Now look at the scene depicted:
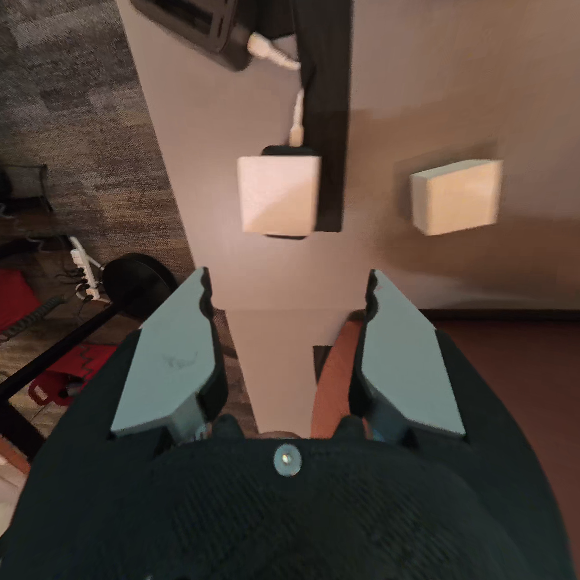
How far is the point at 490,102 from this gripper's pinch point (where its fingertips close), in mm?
226

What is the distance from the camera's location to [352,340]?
12.78 inches

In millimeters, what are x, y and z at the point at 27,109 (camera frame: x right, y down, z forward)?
(-1063, -731, 985)

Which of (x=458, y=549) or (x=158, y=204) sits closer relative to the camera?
(x=458, y=549)

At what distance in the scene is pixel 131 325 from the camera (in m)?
1.508

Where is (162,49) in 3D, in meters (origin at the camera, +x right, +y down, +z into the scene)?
(-0.114, -0.215, 0.218)

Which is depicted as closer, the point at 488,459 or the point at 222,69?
the point at 488,459

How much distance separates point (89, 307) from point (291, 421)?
5.012 feet

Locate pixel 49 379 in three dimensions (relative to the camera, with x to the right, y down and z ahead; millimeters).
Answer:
(-1471, 550, 1488)

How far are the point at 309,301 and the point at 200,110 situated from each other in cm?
23.7

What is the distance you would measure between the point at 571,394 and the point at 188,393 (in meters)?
0.328

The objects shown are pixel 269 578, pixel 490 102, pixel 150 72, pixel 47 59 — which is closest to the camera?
pixel 269 578

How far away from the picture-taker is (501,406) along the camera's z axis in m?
0.064

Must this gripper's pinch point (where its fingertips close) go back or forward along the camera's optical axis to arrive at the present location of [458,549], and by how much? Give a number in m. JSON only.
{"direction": "back", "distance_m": 0.113}

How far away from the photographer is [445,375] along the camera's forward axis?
0.071 metres

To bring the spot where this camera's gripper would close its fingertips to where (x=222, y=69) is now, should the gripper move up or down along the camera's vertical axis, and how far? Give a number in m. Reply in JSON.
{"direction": "up", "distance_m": 0.183}

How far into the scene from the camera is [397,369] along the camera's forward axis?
73 mm

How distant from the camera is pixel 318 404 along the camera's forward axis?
0.353 meters

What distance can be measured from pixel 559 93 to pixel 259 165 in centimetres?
25.2

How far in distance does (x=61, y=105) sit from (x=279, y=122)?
1.284 m

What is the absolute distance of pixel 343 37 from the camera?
0.198 metres

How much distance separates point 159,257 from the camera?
1243mm

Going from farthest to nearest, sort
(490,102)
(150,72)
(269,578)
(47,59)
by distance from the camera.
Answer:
1. (47,59)
2. (150,72)
3. (490,102)
4. (269,578)

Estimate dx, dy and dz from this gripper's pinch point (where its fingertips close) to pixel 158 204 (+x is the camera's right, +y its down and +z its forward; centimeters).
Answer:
(-60.0, -37.5, 95.5)

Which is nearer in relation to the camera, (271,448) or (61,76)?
(271,448)

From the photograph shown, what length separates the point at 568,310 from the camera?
0.990ft
